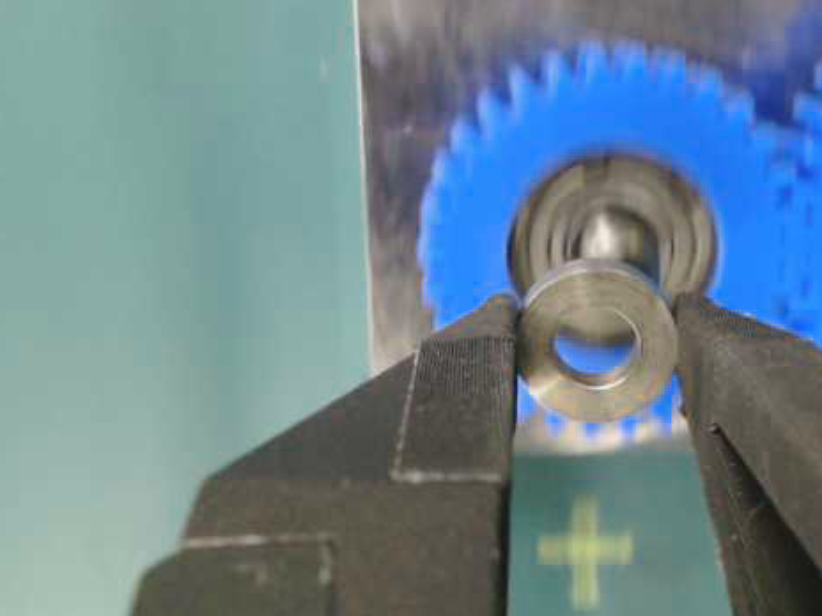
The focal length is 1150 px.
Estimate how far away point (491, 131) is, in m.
0.19
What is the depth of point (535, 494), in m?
0.27
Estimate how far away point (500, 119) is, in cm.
18.5
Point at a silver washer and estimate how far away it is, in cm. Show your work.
Location: (585, 289)
Opposite edges: (597, 259), (597, 422)
Span in the image = 422 - 259 = 163 px
Physical span ≈ 2.4 cm
Depth = focal length · physical span / span in the image = 1150 · 2.4 / 163 = 16.9 cm
